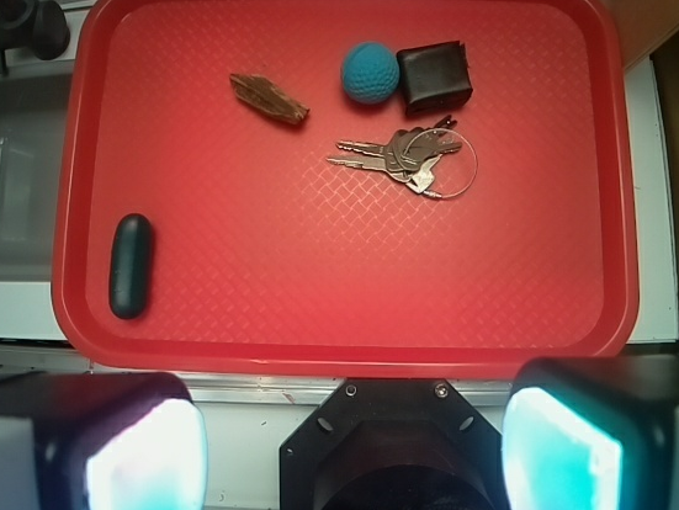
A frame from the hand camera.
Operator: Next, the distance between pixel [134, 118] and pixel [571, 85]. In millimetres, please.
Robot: Close to 331 mm.
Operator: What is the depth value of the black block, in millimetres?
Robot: Depth: 278 mm.
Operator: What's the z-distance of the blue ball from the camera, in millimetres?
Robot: 268 mm or so.
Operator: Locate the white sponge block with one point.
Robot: I don't see the white sponge block anywhere in the frame.
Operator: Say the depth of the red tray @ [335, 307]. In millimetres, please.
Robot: Roughly 285 mm.
